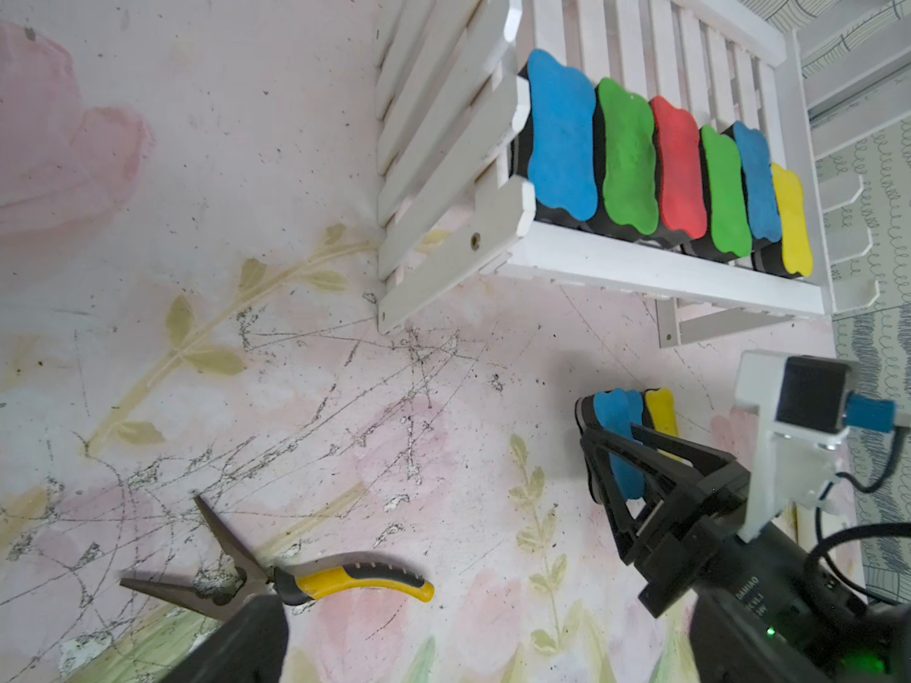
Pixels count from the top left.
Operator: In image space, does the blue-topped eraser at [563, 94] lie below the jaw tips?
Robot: no
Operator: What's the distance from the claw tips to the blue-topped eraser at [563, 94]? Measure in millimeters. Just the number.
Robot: 198
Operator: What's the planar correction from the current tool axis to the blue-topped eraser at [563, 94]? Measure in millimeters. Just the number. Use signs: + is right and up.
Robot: [34, 106]
